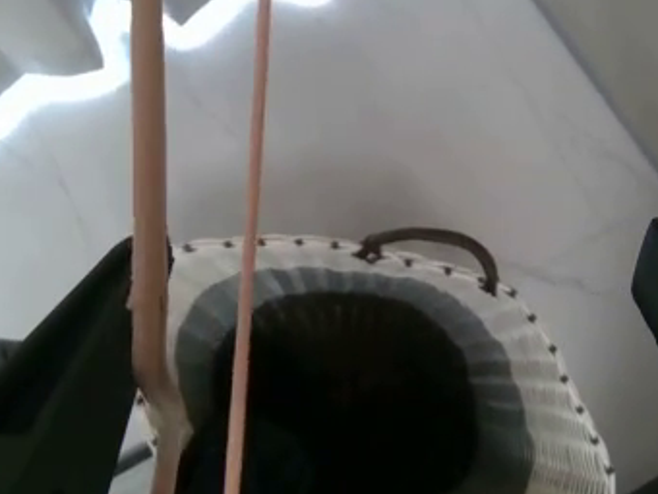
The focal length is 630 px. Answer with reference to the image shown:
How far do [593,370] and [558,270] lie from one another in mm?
184

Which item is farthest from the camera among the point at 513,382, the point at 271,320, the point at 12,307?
the point at 12,307

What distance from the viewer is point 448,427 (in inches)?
34.03

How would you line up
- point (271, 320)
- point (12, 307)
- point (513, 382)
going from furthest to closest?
point (12, 307)
point (271, 320)
point (513, 382)

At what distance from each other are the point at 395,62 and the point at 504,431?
67.8 cm

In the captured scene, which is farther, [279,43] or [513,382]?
[279,43]

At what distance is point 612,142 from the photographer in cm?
112.4

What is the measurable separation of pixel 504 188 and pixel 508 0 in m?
0.36

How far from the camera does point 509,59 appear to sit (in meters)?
1.14

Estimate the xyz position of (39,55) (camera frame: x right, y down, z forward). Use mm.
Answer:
(-451, -299, 1003)

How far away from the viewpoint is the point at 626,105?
3.636ft

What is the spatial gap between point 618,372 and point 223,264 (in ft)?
2.45

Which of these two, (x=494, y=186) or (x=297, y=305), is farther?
(x=494, y=186)

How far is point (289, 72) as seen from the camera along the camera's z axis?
1.13m

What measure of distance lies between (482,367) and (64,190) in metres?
0.75

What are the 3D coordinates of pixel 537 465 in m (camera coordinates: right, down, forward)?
(0.231, 0.242, 0.686)

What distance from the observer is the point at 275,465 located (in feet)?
2.07

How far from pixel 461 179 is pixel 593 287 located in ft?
0.98

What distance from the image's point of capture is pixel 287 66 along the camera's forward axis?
1135 mm

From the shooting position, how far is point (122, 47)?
43.19 inches

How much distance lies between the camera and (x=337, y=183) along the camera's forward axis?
3.626ft

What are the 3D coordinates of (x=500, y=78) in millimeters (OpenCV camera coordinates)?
(310, -306, 1135)

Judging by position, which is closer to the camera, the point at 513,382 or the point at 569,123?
the point at 513,382
